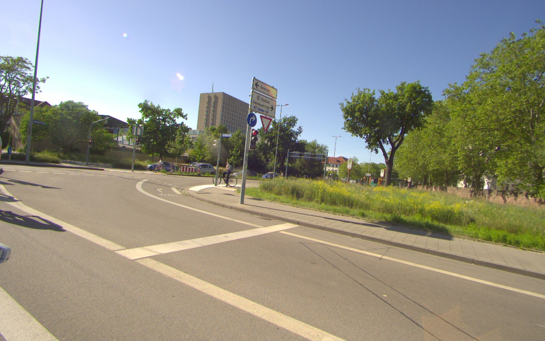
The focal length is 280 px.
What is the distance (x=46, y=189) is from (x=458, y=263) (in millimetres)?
13329

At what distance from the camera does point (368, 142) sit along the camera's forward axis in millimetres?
26178

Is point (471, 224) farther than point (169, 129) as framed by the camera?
No

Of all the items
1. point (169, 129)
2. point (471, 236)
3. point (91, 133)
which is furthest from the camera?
point (169, 129)

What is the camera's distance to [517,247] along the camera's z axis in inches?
350

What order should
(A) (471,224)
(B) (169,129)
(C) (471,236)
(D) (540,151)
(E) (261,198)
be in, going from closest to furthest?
(C) (471,236) → (A) (471,224) → (E) (261,198) → (D) (540,151) → (B) (169,129)

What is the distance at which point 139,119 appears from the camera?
2010 inches

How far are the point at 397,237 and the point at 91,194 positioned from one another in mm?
10879

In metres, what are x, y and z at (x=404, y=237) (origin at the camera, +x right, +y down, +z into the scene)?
(4.10, 1.81, 8.80)

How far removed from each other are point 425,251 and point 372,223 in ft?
10.5

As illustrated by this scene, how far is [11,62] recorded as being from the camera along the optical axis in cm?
4906

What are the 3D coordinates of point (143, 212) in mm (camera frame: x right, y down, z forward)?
(-3864, 967, 8327)

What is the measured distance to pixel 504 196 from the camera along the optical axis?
3375cm

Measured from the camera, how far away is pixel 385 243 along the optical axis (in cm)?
821

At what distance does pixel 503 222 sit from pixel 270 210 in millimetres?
8830

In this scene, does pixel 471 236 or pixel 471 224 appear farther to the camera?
pixel 471 224

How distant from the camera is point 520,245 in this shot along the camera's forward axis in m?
8.97

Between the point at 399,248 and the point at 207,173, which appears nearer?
the point at 399,248

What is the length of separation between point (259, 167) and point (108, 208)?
71.1 metres

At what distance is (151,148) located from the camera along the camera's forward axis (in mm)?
50044

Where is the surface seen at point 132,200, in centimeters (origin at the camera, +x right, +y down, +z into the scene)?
(-518, 80, 1030)

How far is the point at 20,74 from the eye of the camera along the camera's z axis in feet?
180

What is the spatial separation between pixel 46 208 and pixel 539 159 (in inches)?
1495
